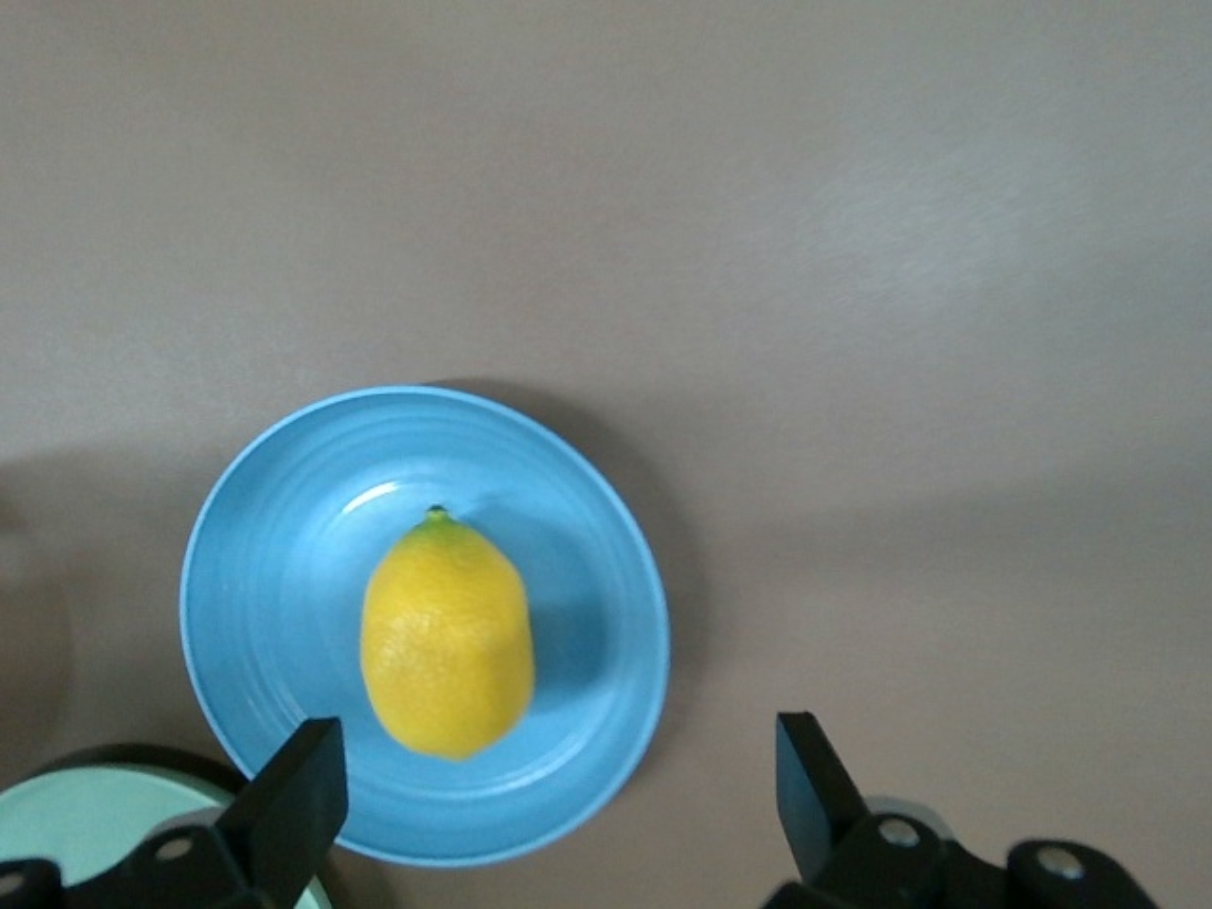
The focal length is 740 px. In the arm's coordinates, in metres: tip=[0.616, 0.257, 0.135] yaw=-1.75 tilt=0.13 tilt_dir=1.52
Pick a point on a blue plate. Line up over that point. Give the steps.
Blue plate: at (569, 569)
Spot straight below the gripper: (619, 571)
Gap right in the image ≈ -0.020 m
Gap up in the image ≈ -0.001 m
Image right, in the arm's axes = (cos(yaw), sin(yaw)) = (cos(-1.75), sin(-1.75)) = (-0.178, -0.984)
Image up, in the arm's axes = (-sin(yaw), cos(yaw)) = (0.984, -0.178)
Move = gap right · image right + gap up · image up = -0.020 · (-0.178, -0.984) + (-0.001) · (0.984, -0.178) = (0.003, 0.020) m
New position = tip + move = (0.616, 0.257) + (0.003, 0.020) = (0.619, 0.277) m
Distance to move = √(0.003² + 0.020²) = 0.02022 m
Lined up to begin with (within 0.02 m)? 0.02022 ≥ 0.02, so no
